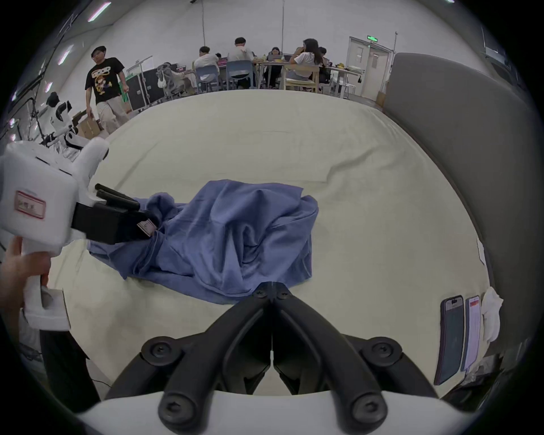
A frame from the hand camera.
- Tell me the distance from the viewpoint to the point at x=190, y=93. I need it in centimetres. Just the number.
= 297.2
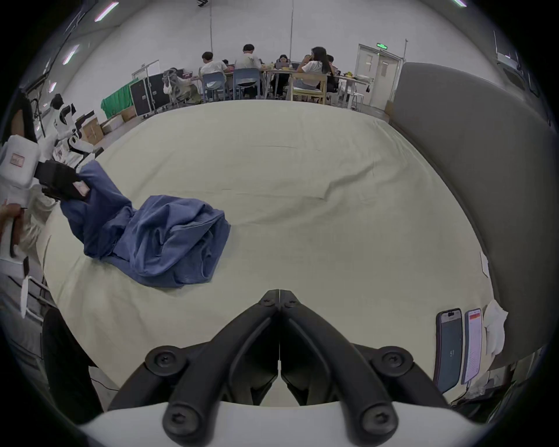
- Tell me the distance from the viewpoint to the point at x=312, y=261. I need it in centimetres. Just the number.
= 24.2
